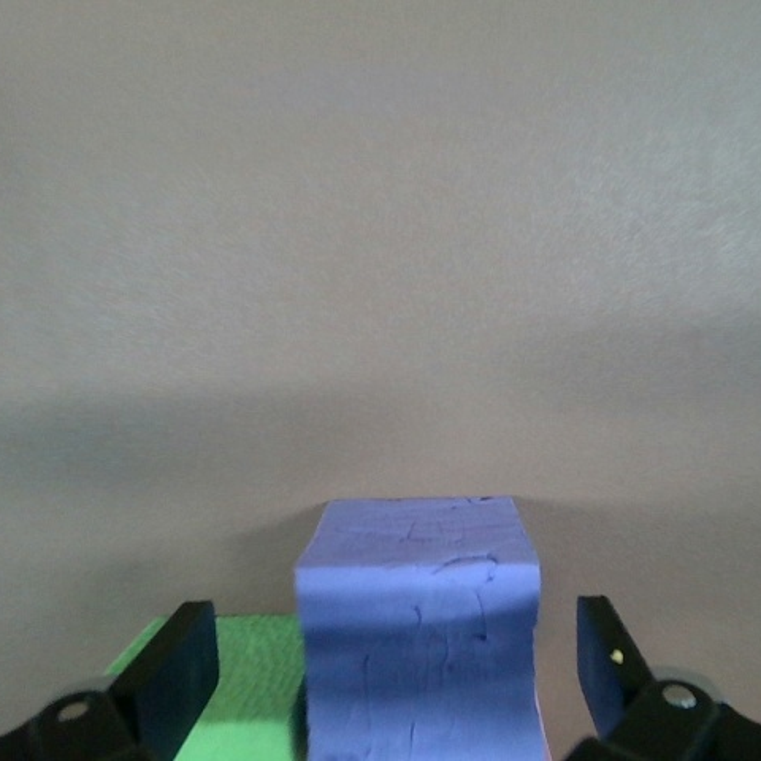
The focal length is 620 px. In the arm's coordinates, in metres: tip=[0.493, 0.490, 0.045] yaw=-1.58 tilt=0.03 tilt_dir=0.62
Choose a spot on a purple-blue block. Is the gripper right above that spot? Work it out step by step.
Purple-blue block: at (416, 590)
Going straight down, the gripper lands at: (399, 606)
Offset right in the picture ≈ 0.005 m
Offset up in the picture ≈ 0.011 m
Picture right, in the arm's axes = (cos(yaw), sin(yaw)) = (cos(-1.58), sin(-1.58)) = (-0.009, -1.000)
Picture up, in the arm's axes = (-sin(yaw), cos(yaw)) = (1.000, -0.009)
Move = offset right × picture right + offset up × picture up = 0.005 × (-0.009, -1.000) + 0.011 × (1.000, -0.009) = (0.011, -0.005) m
Target = tip + move = (0.493, 0.490) + (0.011, -0.005) = (0.504, 0.485) m
Length of the move = √(0.011² + (-0.005)²) = 0.012 m
Lined up (within 0.02 m)? 0.012 < 0.02, so yes
